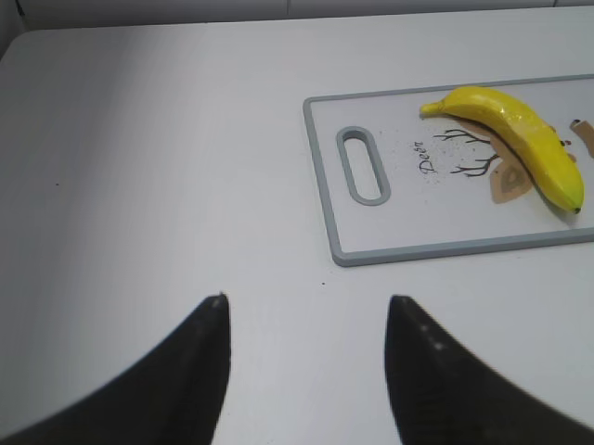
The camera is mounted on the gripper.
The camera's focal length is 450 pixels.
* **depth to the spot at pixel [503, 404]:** 0.072 m
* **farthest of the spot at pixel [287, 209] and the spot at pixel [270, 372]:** the spot at pixel [287, 209]
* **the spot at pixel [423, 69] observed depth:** 0.565 m
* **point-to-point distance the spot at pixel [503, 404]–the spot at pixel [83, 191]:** 0.443 m
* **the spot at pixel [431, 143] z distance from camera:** 0.474 m
